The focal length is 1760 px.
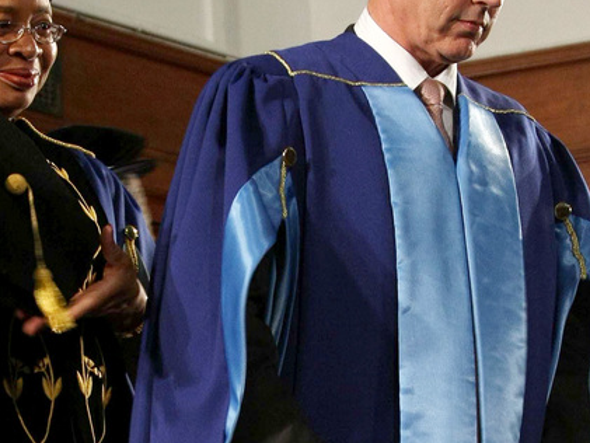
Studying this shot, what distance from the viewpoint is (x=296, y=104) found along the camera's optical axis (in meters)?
2.70

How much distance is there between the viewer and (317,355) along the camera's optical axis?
258cm

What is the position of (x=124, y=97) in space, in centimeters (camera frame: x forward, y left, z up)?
(643, 63, 46)

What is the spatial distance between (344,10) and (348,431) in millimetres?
4603

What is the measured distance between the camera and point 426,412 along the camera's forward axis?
100 inches

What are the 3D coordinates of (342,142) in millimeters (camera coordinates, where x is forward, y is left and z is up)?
(2688, -73, 121)

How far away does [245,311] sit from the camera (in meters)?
2.46

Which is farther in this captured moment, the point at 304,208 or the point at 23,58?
the point at 23,58

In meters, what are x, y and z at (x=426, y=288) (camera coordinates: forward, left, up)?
(2.60, -0.19, -0.10)

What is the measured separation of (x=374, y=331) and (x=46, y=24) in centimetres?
101

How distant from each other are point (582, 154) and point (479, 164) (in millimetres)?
3789

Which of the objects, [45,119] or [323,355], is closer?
[323,355]

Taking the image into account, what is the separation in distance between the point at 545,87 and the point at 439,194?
13.3 ft

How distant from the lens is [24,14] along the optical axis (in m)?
3.21

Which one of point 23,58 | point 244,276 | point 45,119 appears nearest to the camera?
point 244,276

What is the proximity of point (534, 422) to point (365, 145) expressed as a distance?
1.63 feet

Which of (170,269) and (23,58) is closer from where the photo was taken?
(170,269)

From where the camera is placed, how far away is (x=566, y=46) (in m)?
6.59

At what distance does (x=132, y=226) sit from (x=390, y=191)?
81cm

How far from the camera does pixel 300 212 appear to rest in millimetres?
2617

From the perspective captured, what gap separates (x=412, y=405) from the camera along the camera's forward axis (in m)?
2.55

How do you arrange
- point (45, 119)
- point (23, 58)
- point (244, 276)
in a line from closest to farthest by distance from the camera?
1. point (244, 276)
2. point (23, 58)
3. point (45, 119)

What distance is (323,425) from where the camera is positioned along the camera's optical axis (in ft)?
8.35
